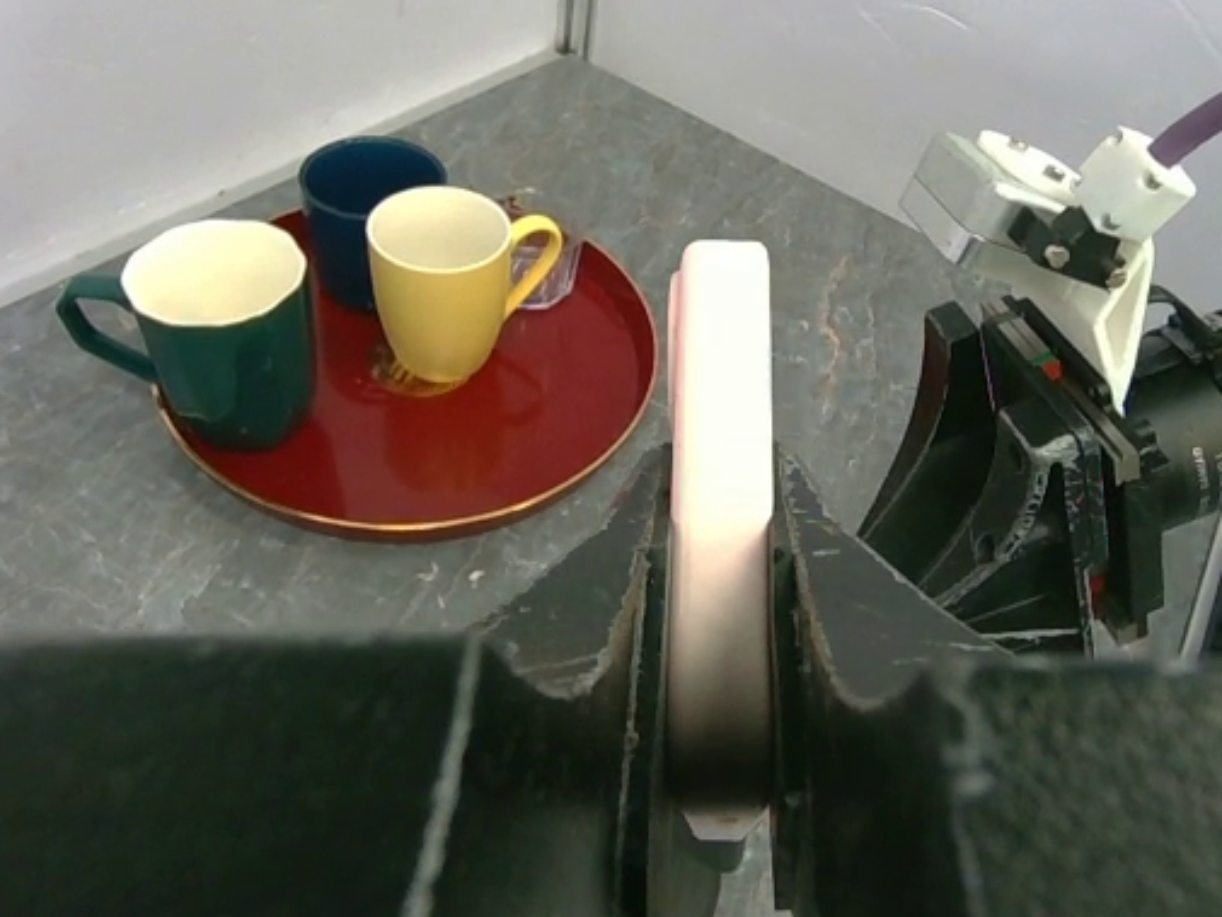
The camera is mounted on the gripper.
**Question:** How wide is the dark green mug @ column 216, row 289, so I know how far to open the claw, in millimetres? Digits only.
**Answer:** 112

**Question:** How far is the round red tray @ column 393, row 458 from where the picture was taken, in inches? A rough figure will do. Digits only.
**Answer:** 22

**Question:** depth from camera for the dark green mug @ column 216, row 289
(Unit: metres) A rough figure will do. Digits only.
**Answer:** 0.47

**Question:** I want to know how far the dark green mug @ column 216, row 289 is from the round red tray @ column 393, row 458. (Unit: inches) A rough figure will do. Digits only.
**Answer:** 5

